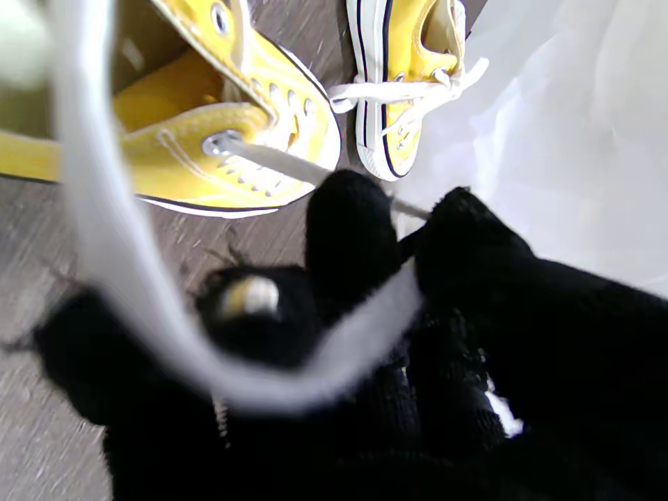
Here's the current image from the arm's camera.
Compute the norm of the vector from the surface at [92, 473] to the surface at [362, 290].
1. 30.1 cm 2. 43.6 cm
1. 30.1 cm
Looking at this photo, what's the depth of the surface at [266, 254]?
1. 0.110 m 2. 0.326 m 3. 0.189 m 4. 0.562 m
2. 0.326 m
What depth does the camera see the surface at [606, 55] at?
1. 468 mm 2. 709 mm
1. 468 mm
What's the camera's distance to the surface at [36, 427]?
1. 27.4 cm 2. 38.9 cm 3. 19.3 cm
3. 19.3 cm
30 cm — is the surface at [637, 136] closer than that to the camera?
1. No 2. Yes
1. No
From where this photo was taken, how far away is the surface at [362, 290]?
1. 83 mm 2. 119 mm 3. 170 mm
1. 83 mm
